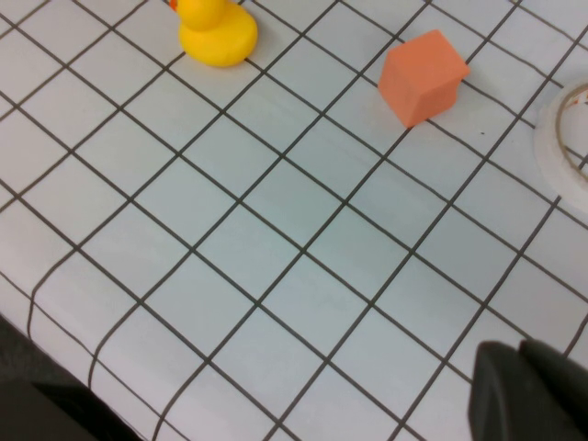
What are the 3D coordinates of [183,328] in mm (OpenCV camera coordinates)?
(-55, 54, 294)

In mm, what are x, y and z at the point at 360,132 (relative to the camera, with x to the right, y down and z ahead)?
(46, -59, 347)

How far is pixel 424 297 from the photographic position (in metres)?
0.308

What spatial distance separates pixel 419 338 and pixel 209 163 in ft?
0.514

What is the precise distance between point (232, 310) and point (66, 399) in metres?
0.780

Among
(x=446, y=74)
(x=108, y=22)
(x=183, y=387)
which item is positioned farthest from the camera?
(x=108, y=22)

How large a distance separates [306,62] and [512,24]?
14.6 cm

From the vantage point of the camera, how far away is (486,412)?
10.3 cm

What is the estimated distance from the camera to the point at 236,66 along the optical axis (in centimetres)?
36.3

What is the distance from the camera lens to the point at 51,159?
1.080ft

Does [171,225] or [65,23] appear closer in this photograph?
[171,225]

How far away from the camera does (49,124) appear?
337 millimetres

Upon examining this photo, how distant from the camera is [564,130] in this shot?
35.4 cm

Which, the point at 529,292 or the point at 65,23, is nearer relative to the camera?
the point at 529,292

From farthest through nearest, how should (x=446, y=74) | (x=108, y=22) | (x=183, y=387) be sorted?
(x=108, y=22), (x=446, y=74), (x=183, y=387)

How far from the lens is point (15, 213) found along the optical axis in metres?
0.315

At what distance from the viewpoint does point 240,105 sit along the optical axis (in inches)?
13.83

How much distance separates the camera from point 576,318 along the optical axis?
310 millimetres

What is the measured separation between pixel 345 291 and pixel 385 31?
186 millimetres

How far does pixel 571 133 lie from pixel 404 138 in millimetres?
106

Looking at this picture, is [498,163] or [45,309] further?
[498,163]

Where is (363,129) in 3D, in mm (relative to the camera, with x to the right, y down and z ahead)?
(48, -61, 348)

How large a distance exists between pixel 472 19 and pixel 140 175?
9.74 inches
